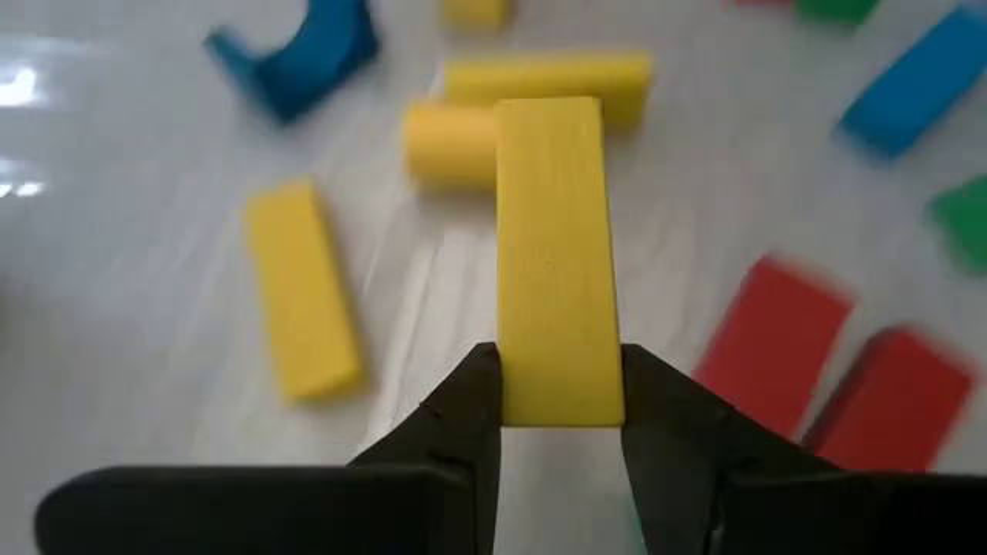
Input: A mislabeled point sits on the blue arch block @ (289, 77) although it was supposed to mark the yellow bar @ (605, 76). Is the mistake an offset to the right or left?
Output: Left
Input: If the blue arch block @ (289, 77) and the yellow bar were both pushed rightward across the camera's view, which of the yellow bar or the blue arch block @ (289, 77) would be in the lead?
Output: The yellow bar
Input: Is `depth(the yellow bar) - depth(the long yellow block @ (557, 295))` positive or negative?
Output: Positive
